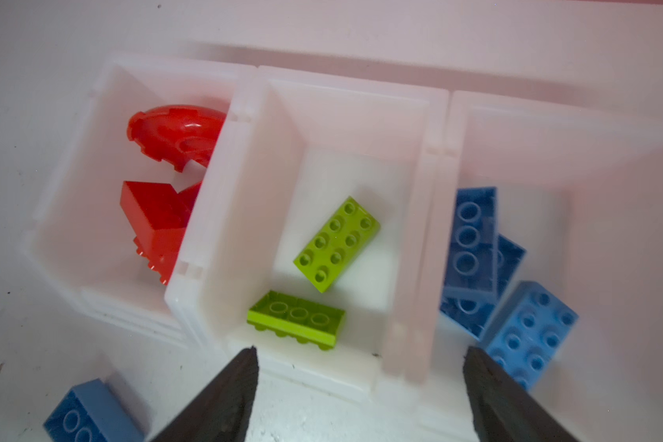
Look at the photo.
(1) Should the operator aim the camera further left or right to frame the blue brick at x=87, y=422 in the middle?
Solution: left
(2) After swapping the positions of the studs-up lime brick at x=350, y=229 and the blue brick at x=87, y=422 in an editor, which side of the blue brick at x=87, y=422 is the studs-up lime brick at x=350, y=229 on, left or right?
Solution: left
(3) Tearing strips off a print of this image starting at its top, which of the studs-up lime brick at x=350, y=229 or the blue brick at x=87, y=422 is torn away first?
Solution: the studs-up lime brick
